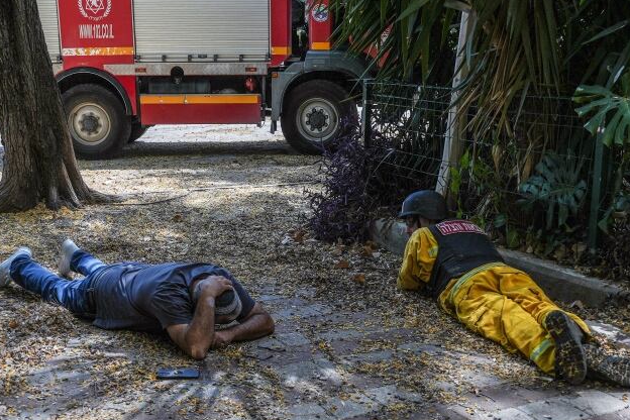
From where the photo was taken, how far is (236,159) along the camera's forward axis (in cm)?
1127

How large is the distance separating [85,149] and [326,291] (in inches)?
283

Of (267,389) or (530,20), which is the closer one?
(267,389)

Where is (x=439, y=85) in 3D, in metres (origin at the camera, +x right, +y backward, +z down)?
(1.00, -6.30, -1.00)

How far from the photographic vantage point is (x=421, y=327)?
14.4 feet

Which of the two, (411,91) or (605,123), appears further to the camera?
(411,91)

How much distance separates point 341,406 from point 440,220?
6.46 feet

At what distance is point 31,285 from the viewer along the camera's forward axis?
4826mm

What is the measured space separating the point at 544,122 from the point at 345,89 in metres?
6.31

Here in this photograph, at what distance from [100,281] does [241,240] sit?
2.22 metres

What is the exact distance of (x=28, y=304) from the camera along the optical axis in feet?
15.5

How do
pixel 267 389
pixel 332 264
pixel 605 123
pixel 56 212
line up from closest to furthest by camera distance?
1. pixel 267 389
2. pixel 605 123
3. pixel 332 264
4. pixel 56 212

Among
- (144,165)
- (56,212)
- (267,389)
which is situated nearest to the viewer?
(267,389)

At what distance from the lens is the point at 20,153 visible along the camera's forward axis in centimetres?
719

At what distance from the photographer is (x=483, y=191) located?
5.61 metres

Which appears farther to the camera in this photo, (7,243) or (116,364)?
(7,243)

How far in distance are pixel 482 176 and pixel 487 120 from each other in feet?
1.27

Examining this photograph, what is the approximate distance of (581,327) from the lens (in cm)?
376

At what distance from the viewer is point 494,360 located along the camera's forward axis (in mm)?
3901

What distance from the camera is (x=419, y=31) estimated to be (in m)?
5.52

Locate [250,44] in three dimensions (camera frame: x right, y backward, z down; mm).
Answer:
(-907, -11164, -2336)

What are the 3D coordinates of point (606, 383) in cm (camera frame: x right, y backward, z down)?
(133, -360, 79)

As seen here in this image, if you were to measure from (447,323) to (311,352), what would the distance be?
883 millimetres
